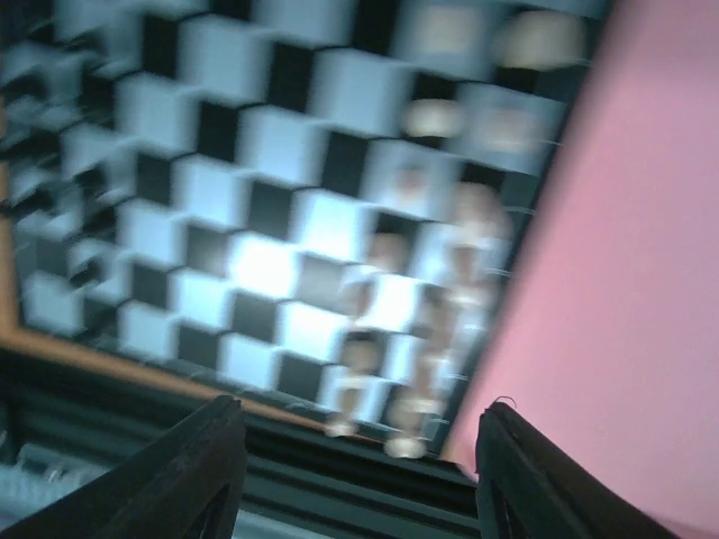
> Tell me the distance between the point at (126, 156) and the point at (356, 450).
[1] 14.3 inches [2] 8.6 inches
[2] 8.6 inches
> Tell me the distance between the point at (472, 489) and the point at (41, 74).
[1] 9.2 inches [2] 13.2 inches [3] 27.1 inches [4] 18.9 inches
[2] 13.2 inches
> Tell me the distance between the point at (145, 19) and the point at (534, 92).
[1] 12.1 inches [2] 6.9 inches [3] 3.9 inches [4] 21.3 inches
[2] 6.9 inches
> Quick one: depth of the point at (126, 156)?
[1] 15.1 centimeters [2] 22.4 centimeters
[2] 22.4 centimeters
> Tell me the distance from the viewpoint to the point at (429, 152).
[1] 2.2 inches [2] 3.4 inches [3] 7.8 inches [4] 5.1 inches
[3] 7.8 inches
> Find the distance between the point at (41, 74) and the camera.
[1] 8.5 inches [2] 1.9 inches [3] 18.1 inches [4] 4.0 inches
[1] 8.5 inches
